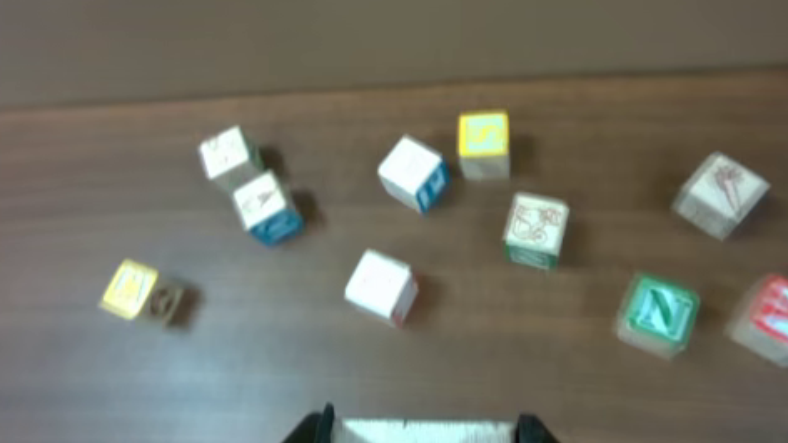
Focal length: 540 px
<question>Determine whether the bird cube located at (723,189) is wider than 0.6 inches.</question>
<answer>yes</answer>
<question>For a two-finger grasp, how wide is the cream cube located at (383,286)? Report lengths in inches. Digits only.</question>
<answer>1.5</answer>
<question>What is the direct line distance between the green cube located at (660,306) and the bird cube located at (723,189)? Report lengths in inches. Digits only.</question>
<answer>3.0</answer>
